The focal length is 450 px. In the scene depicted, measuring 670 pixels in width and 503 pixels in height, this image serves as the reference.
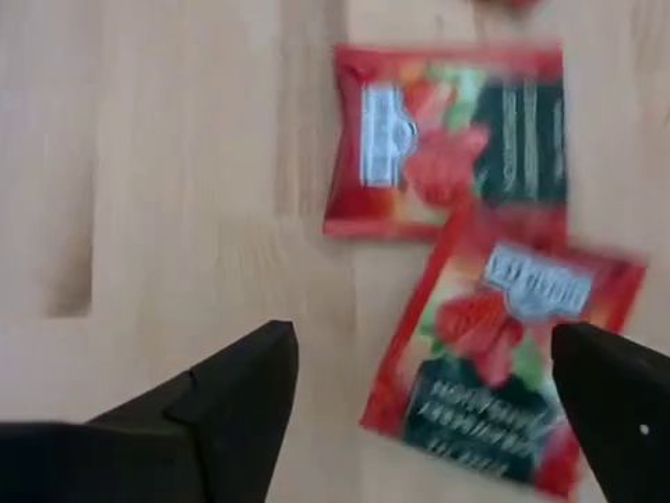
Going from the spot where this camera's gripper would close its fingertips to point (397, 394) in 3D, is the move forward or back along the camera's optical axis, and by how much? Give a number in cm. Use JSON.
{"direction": "forward", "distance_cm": 3.1}

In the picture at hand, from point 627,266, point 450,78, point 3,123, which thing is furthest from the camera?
point 3,123

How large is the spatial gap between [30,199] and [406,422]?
0.523 feet

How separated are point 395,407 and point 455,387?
19 mm

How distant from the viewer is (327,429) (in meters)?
0.146

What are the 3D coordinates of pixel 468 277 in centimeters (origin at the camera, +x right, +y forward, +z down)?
(4.2, 13.7, 0.8)

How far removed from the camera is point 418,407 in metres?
0.136

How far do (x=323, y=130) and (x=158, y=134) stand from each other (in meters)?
0.062

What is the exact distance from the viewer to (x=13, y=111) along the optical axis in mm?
186

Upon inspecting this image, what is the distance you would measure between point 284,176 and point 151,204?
0.050m

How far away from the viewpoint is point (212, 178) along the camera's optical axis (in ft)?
0.539

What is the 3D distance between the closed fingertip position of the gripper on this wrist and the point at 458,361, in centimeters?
3.5

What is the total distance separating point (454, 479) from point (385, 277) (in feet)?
0.217

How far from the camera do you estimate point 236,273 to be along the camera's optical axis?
15.8 centimetres

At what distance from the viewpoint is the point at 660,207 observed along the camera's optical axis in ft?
0.427

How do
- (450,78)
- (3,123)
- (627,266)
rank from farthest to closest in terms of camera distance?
(3,123)
(450,78)
(627,266)

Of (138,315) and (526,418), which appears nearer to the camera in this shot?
(526,418)

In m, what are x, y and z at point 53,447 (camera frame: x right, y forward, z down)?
(-0.023, 0.038, 0.016)

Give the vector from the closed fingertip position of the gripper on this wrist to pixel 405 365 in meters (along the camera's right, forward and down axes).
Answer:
(0.000, 0.031, 0.016)

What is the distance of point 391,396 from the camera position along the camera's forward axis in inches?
5.45

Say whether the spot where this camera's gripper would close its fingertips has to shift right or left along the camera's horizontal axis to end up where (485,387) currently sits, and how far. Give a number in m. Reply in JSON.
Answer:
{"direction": "right", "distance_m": 0.024}

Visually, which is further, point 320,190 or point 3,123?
point 3,123

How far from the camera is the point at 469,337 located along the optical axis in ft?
0.442

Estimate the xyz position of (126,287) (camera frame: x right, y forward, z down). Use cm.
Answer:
(-7.3, 16.7, 1.3)

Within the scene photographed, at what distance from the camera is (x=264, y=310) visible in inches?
6.10

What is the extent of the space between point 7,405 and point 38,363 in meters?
0.018

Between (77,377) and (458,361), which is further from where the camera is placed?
(77,377)
